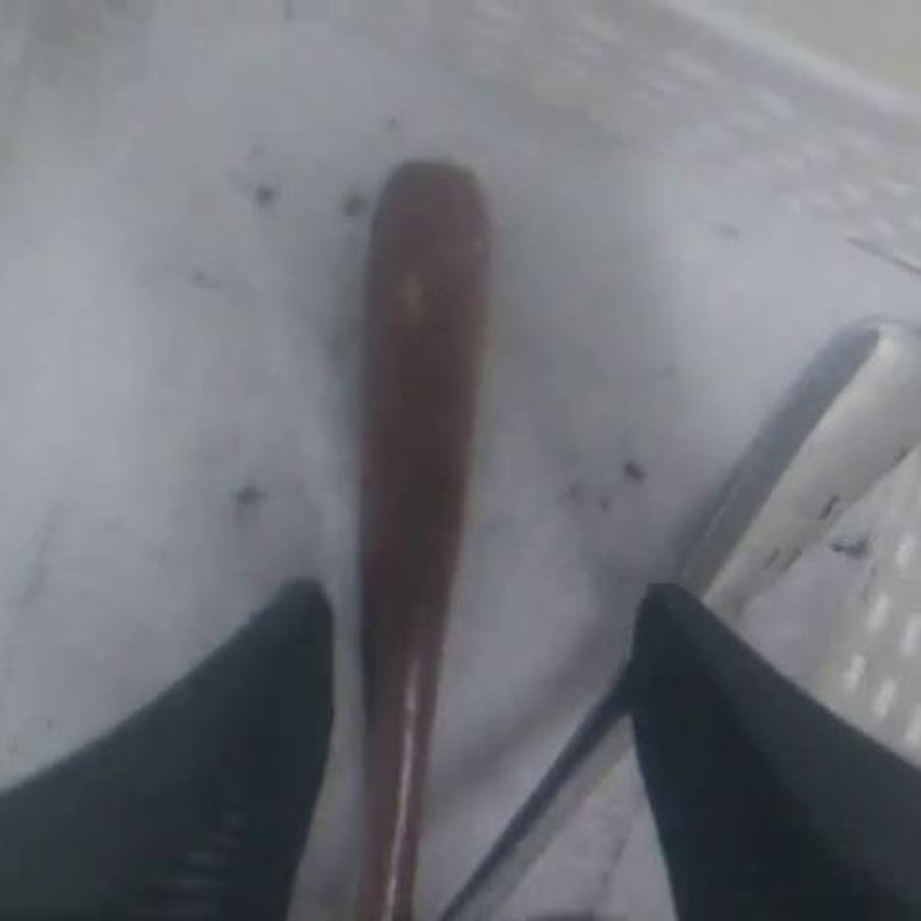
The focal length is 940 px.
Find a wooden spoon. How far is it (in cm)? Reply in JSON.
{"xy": [421, 382], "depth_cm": 12.0}
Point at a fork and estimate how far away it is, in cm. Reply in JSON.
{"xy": [802, 459], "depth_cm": 13.2}
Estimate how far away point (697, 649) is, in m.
0.097
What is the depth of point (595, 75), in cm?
12.1
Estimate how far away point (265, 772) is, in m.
0.087
